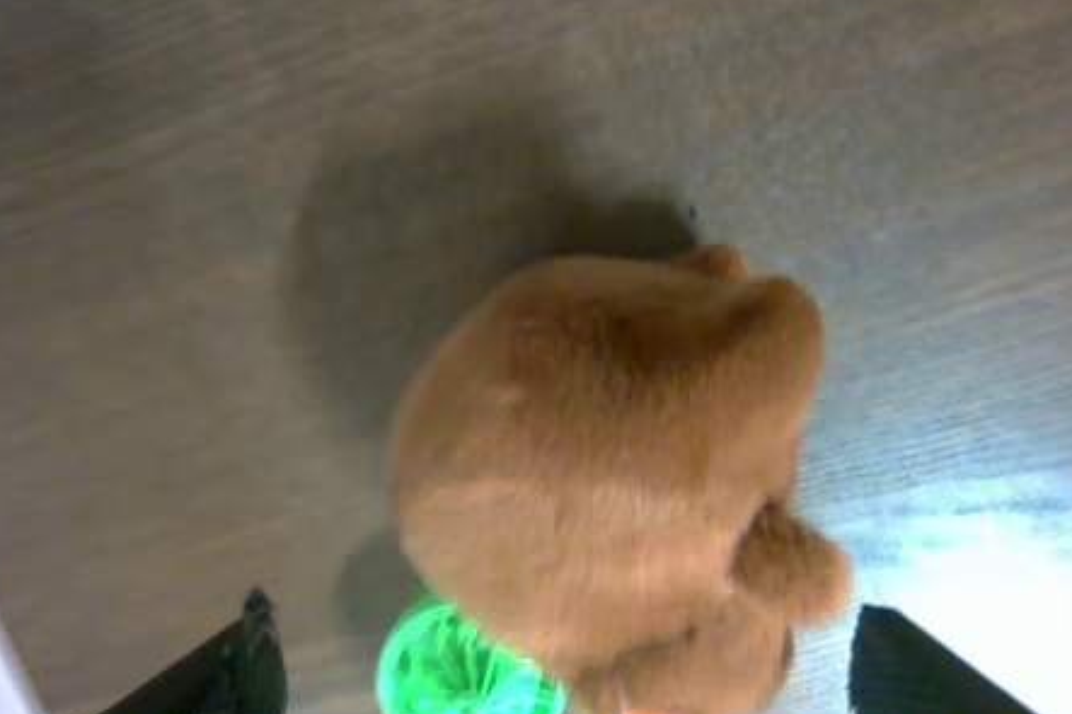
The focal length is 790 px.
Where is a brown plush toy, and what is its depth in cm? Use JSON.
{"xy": [606, 407], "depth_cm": 14.8}
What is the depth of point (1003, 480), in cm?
22.7
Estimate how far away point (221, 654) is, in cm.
8.0
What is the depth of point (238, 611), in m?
0.234
